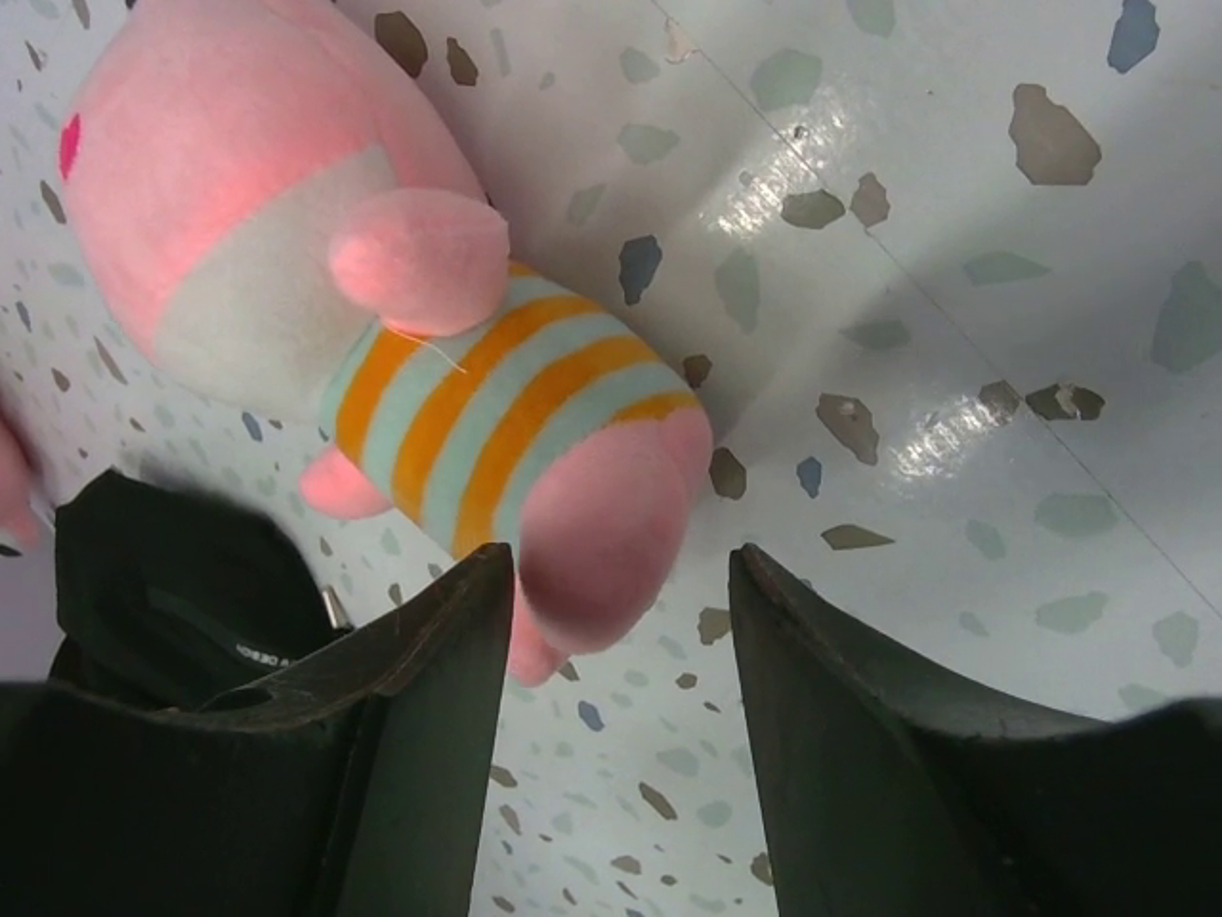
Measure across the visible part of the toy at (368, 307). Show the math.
Actual size: about 15.5 cm
Edge pixels: (108, 47), (655, 594)
Apparent size = sqrt((655 - 108)^2 + (594 - 47)^2) = 774 px
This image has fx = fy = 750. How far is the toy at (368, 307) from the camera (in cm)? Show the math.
Depth = focal length * actual size / apparent size = 750 * 15.5 / 774 = 15.0 cm
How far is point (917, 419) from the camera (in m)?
0.17
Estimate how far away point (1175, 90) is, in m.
0.12
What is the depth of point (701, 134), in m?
0.17
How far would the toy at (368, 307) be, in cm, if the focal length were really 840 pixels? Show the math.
Depth = focal length * actual size / apparent size = 840 * 15.5 / 774 = 16.8 cm
